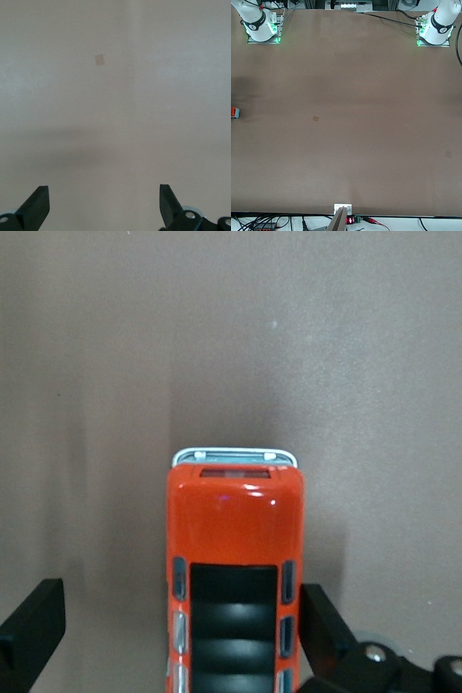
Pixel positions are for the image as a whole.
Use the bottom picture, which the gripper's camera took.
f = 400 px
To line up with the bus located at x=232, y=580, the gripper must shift right.
